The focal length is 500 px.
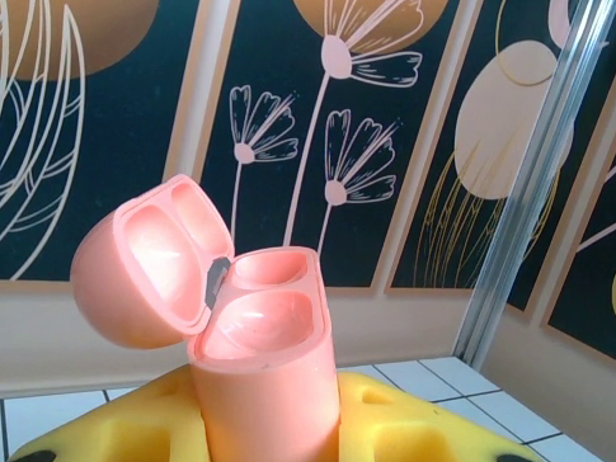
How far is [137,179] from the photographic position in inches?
20.18

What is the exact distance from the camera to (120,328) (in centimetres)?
7.7

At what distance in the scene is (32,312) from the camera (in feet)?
1.634

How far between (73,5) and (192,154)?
0.182m

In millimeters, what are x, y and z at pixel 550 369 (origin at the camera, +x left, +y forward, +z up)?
(-388, 841, -223)

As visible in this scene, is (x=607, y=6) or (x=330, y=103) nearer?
(x=330, y=103)

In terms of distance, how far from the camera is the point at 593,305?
2.614 ft

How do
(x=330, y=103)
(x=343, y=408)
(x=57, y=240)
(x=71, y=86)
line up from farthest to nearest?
(x=330, y=103), (x=57, y=240), (x=71, y=86), (x=343, y=408)

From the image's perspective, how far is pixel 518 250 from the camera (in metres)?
0.884

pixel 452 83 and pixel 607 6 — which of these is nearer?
pixel 452 83

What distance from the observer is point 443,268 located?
0.849m

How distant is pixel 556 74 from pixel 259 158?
54.5 centimetres

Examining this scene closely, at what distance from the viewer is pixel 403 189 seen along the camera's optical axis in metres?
0.732

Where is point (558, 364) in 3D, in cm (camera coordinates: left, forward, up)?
(-39.6, 83.3, -21.2)

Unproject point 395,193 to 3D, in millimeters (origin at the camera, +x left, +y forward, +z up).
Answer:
(-124, 727, 54)

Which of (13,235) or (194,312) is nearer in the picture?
(194,312)

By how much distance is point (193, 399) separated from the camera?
0.247ft

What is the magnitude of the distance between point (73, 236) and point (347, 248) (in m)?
0.365

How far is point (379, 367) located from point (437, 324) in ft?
0.569

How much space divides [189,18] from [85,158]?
6.81 inches

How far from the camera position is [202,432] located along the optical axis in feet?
0.226

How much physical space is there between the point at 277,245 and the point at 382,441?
0.572 metres

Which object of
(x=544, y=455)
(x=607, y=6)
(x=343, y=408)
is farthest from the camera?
(x=607, y=6)
